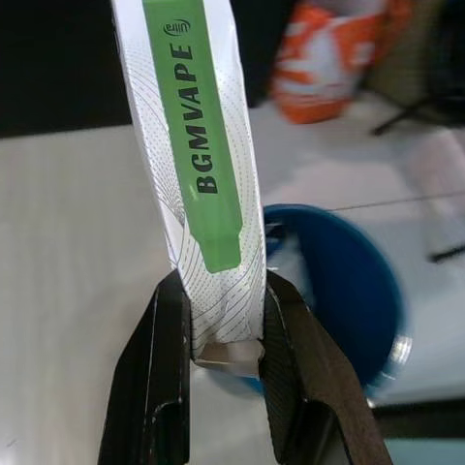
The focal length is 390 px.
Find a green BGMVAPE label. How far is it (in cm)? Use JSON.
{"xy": [176, 21], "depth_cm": 9.3}
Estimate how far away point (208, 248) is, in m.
0.087
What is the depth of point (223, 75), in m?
0.093
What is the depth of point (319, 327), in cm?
7.9
